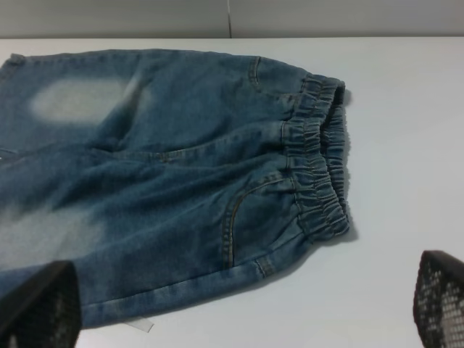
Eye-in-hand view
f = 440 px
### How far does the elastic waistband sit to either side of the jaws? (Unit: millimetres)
Right by 97 mm

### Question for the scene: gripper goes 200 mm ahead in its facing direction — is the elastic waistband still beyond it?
Yes

